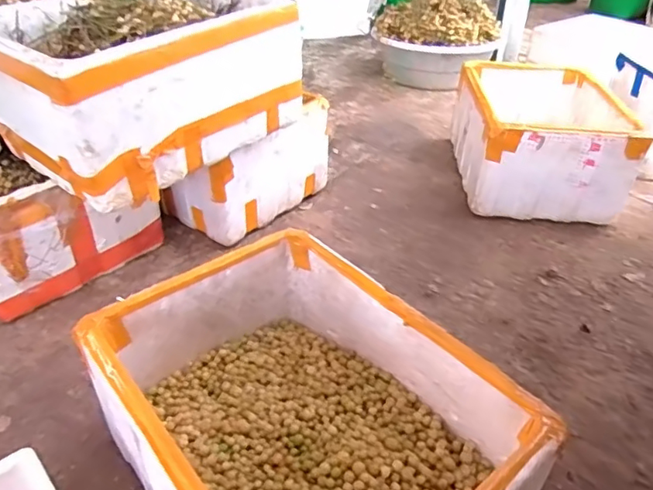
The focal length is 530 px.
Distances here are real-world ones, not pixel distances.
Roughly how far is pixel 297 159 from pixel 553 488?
954 millimetres

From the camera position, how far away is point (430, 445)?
80.1 cm

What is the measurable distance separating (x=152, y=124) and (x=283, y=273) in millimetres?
380

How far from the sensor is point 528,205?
1.526 m

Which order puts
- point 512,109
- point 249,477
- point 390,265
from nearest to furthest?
point 249,477, point 390,265, point 512,109

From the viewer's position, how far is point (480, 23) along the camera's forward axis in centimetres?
216.9

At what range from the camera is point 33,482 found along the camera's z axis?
745mm

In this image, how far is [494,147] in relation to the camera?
1408 mm

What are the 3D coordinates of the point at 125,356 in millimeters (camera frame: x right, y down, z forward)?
(-326, 180, 849)

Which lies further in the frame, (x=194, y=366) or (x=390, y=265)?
(x=390, y=265)

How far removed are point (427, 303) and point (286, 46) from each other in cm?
68.5

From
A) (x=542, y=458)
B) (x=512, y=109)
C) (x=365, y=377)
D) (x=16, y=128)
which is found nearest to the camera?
(x=542, y=458)

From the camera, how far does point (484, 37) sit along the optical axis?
2.202 m

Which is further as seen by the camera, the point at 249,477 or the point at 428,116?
the point at 428,116

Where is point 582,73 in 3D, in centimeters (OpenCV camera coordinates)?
(83.1, -56.0, 172.1)

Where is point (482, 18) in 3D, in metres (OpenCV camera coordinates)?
(0.643, -0.932, 2.166)

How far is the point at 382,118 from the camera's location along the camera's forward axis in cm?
204.4

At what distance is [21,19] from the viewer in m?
0.999

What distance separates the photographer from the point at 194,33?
98.7 cm

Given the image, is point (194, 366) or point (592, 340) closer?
point (194, 366)

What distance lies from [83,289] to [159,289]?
0.477 meters

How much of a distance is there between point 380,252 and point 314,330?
1.369 feet

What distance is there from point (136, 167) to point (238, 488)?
0.594 metres
